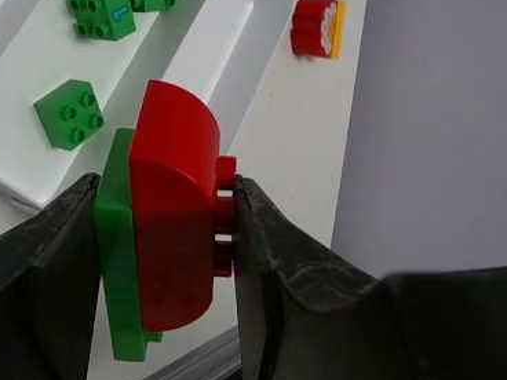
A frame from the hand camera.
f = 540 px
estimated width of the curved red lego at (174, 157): 2.3 cm
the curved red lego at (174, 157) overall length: 6.6 cm
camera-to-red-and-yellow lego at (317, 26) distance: 55.8 cm
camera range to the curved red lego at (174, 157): 11.9 cm
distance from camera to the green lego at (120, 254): 13.2 cm
